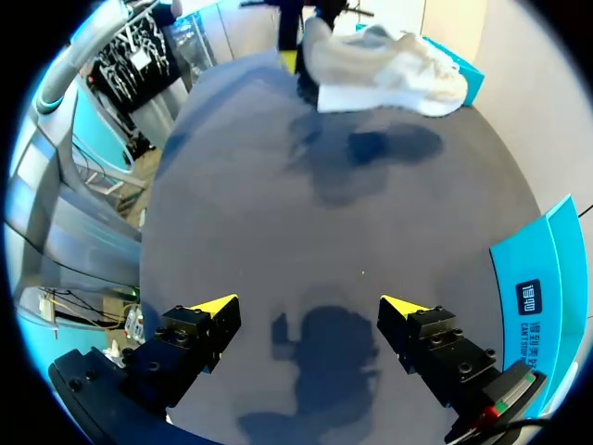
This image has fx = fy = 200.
how far is pixel 461,226 from pixel 444,234 in real life
In cm, please. Just the number. Answer: 4.5
what's the real distance pixel 282,298 to pixel 334,254
In cm, please. Just the number. Answer: 9.0
For my depth test, please say which of pixel 142,222 and pixel 334,254 is the farther object. Answer: pixel 142,222
Pixel 190,108 and pixel 444,234: which of them is farther from the lens? Answer: pixel 190,108
Find out if pixel 282,298 is farther than 40 cm from the camera Answer: nope
Depth estimate for pixel 461,226, please. In cm, please. Just the number. Answer: 25.3
